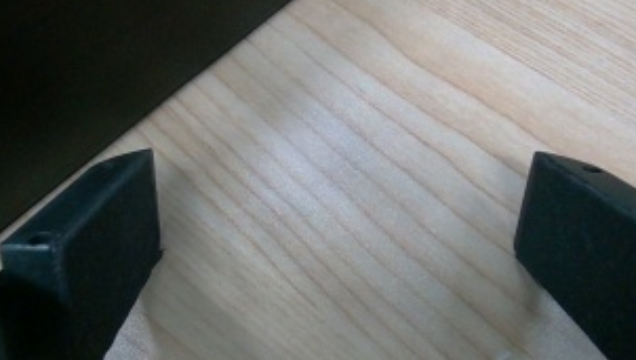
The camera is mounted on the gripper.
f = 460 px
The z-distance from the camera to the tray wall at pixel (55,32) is eight centimetres.
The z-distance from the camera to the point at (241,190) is eleven centimetres.
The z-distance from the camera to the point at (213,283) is ten centimetres.
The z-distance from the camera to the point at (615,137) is twelve centimetres.
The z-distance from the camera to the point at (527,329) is ten centimetres.
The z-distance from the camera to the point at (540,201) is nine centimetres.
